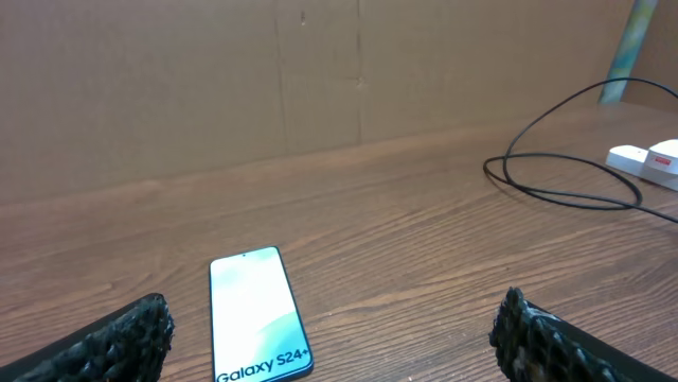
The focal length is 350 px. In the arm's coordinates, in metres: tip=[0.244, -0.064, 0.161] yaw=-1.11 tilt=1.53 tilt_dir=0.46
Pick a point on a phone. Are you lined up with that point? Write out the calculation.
Phone: pixel (262, 353)
Spot straight below the gripper: below the image
Offset right in the image ≈ -0.061 m
Offset up in the image ≈ 0.106 m
Image right, in the arm's axes = (cos(yaw), sin(yaw)) = (cos(-1.11), sin(-1.11)) = (0.445, -0.896)
Image up, in the arm's axes = (-sin(yaw), cos(yaw)) = (0.896, 0.445)
Move = offset right · image right + offset up · image up = -0.061 · (0.445, -0.896) + 0.106 · (0.896, 0.445) = (0.068, 0.102) m
New position = tip + move = (0.244, -0.064) + (0.068, 0.102) = (0.312, 0.038) m
Length of the move = √(0.068² + 0.102²) = 0.123 m
Lined up (within 0.02 m)? 0.123 ≥ 0.02, so no
